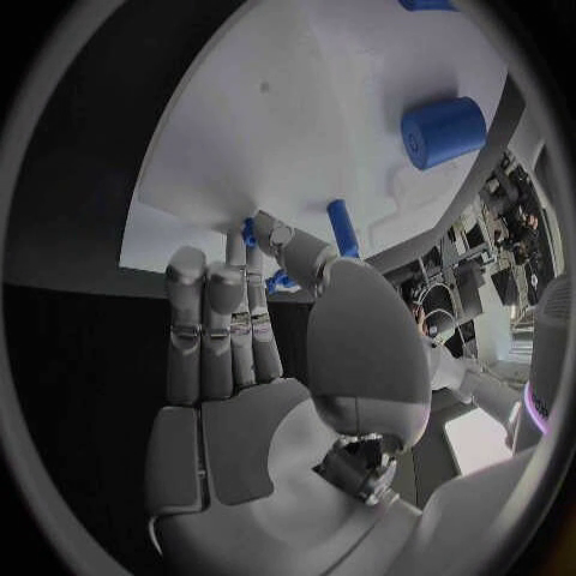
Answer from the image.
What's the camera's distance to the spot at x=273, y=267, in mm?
248 mm
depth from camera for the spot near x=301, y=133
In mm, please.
78 mm
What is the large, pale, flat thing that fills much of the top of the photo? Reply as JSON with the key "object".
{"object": "white tabletop"}
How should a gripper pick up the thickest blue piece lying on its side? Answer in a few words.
Grip gently around its curved sides
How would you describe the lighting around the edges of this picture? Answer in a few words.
Dark, with black corners
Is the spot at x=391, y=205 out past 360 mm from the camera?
no
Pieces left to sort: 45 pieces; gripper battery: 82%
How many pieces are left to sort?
There are 45 pieces left to sort.
